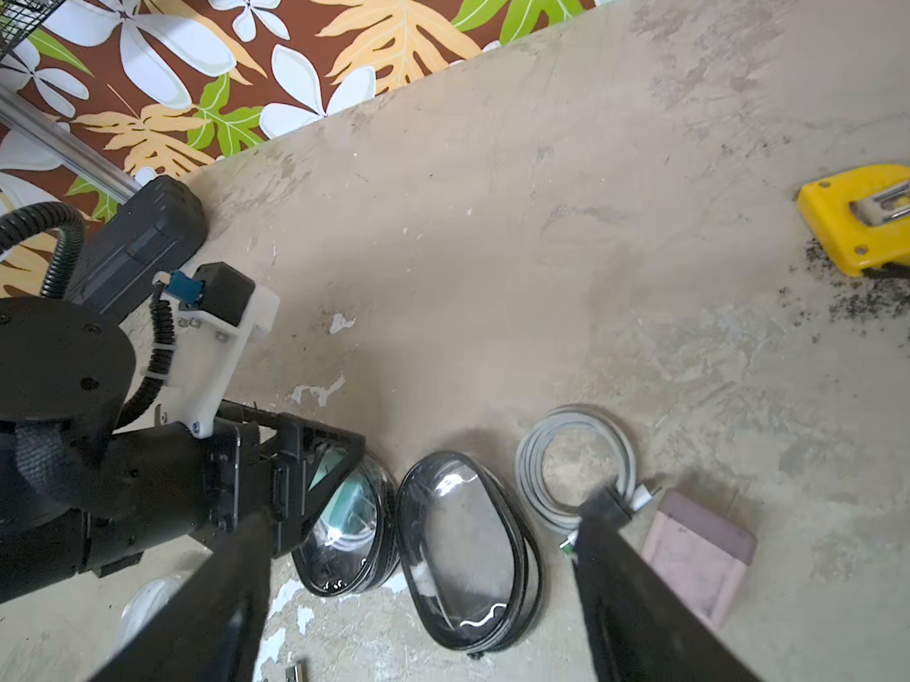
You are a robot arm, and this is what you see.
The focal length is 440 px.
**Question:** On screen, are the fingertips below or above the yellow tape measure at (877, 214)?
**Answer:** Below.

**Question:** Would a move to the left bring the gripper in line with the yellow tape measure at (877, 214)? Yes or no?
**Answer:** No.

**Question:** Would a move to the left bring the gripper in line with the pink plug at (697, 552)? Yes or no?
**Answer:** No.

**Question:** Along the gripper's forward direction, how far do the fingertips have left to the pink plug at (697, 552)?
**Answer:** Roughly 7.6 centimeters.

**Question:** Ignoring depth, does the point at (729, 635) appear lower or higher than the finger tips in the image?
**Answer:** Lower.

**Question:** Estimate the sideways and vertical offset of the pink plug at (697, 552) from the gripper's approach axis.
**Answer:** Right: 13.4 centimeters, then down: 11.3 centimeters.

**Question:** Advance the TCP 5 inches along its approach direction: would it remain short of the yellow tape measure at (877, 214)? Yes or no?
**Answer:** Yes.

